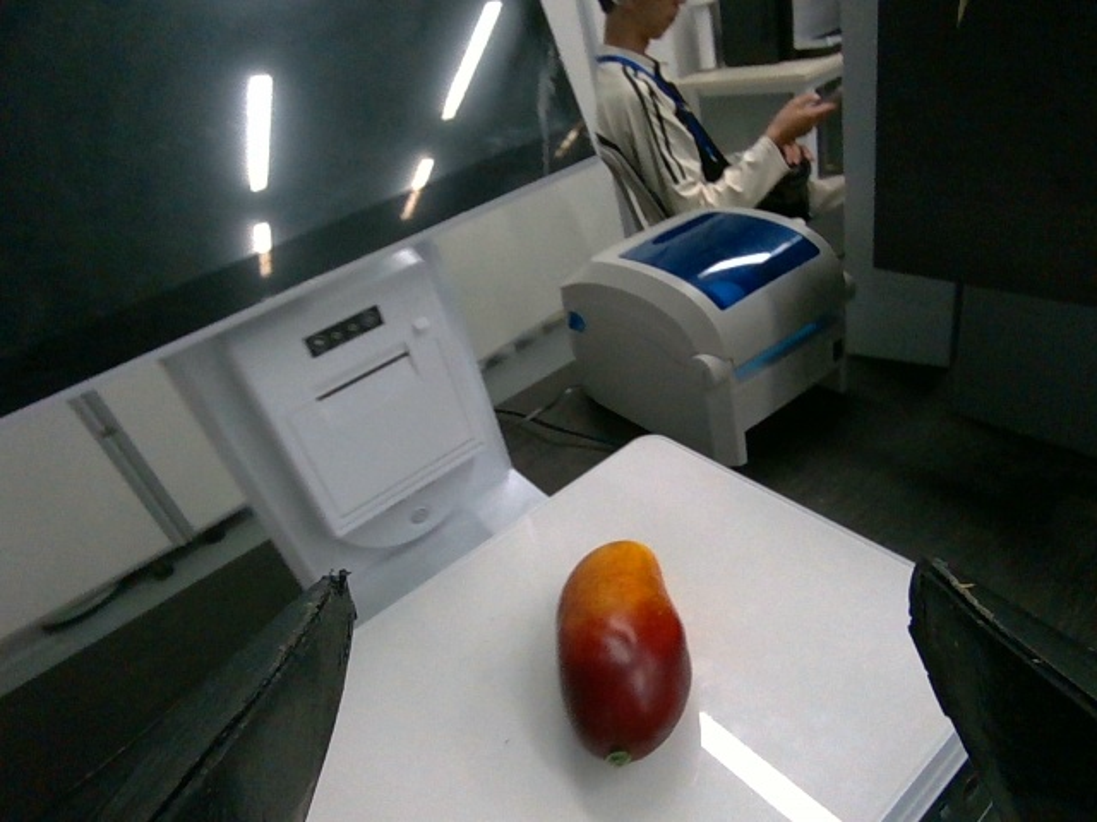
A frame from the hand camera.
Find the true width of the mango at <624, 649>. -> 61 millimetres
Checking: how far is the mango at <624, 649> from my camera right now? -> I'd say 309 millimetres.
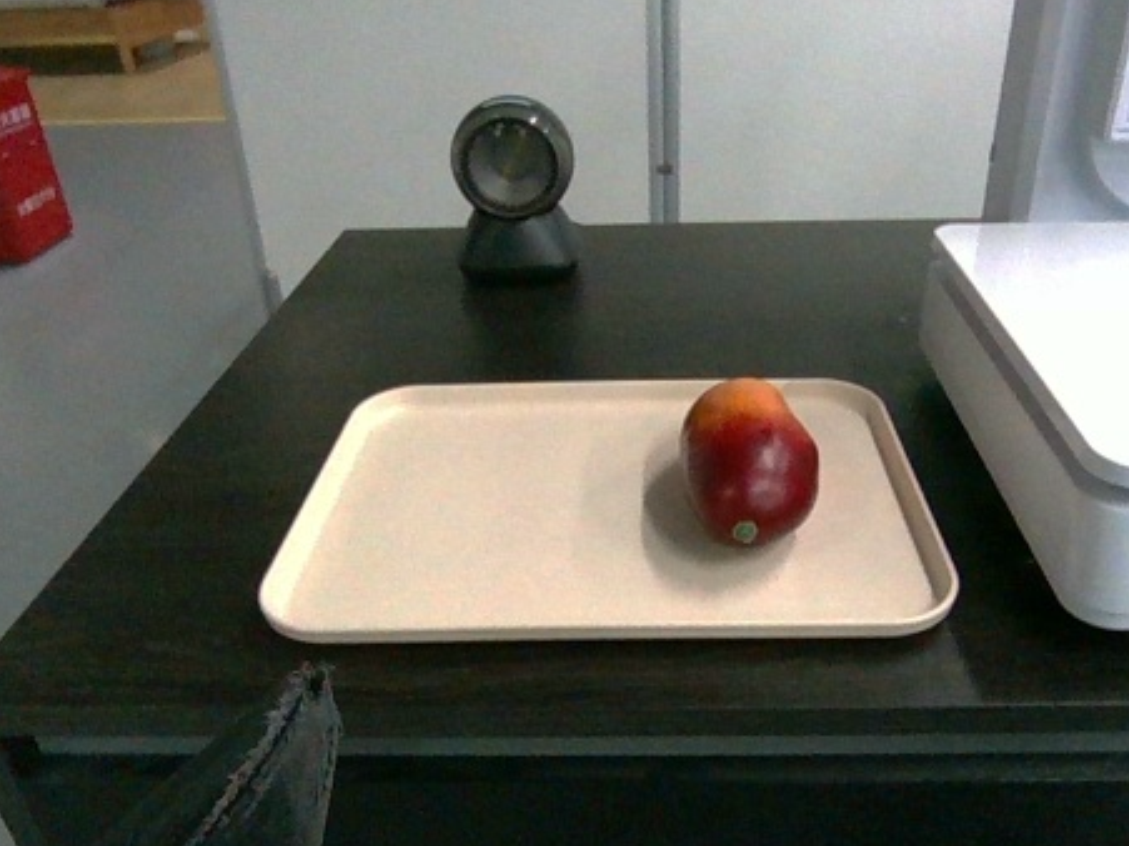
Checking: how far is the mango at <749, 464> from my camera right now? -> I'd say 446 millimetres.
